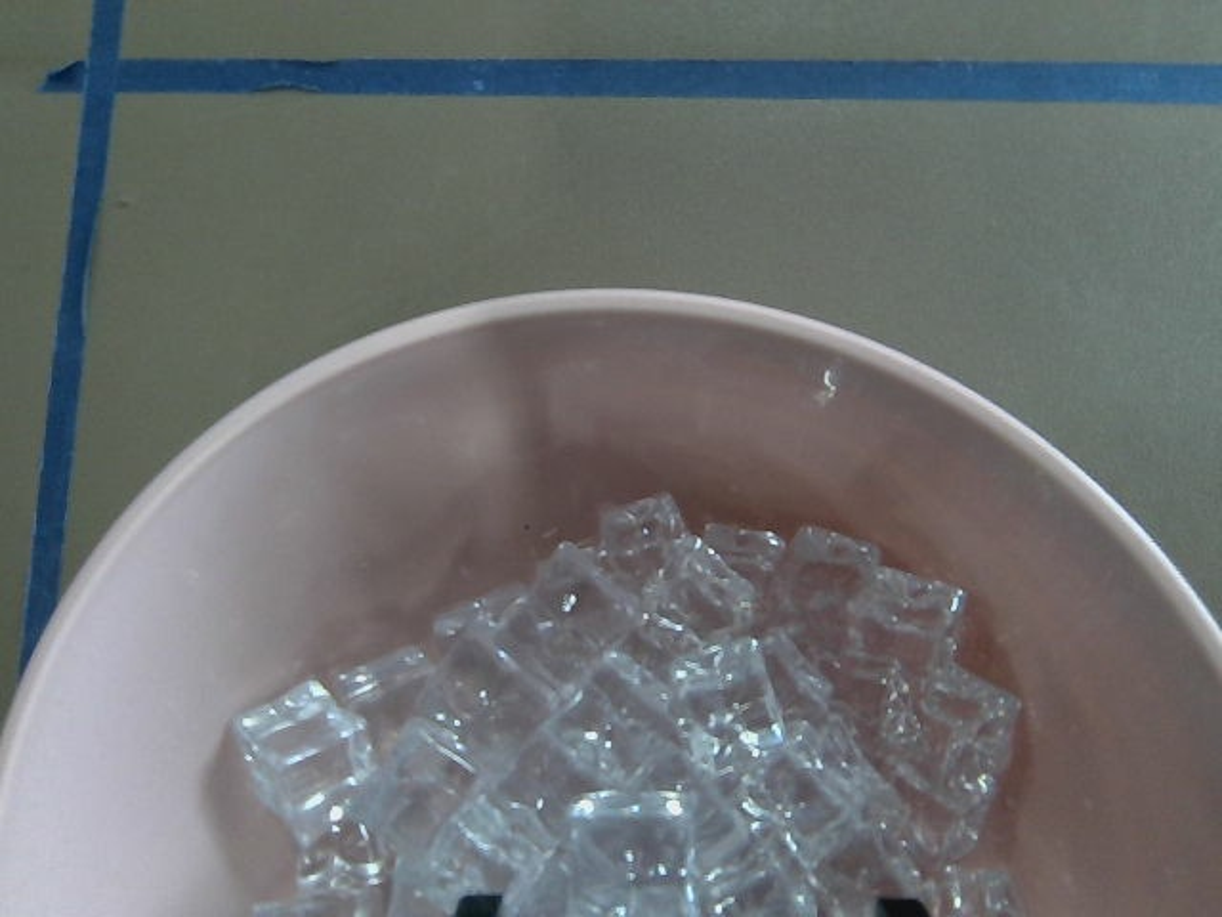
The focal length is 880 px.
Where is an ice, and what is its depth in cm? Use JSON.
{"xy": [308, 749], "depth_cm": 19.0}
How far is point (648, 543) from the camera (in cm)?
19.6
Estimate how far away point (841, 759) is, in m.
0.178
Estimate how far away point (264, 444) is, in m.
0.145
